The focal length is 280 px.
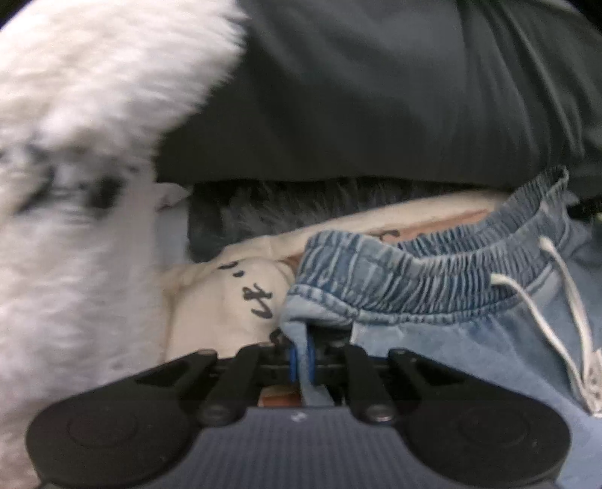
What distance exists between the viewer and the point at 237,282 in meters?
0.162

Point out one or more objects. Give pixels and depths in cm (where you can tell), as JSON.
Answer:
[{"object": "dark grey garment", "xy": [358, 94], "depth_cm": 13.7}, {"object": "white drawstring", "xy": [578, 304]}, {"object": "denim shorts", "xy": [433, 282], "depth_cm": 16.7}, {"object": "elastic waistband", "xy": [433, 263], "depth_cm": 17.0}]

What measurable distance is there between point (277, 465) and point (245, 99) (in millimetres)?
157

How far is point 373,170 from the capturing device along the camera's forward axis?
7.74 inches

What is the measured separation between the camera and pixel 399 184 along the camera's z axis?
0.733ft

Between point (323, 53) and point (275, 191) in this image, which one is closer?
point (323, 53)

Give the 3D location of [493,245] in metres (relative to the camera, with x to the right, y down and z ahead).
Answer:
(0.150, -0.014, 0.180)

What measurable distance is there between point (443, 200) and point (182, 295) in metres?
0.218

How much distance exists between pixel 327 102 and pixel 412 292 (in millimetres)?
122

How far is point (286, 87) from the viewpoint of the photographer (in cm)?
12.9

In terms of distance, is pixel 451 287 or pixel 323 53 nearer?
pixel 323 53

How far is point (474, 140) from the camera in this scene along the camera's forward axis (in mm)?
168

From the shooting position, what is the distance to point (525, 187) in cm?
20.2

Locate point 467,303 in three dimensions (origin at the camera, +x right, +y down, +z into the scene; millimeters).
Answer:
(114, 27, 166)

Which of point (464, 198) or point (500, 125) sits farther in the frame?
point (464, 198)

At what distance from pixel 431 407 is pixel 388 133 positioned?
16.1cm

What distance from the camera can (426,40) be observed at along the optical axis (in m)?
0.114

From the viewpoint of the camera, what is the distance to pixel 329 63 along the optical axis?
12.1cm
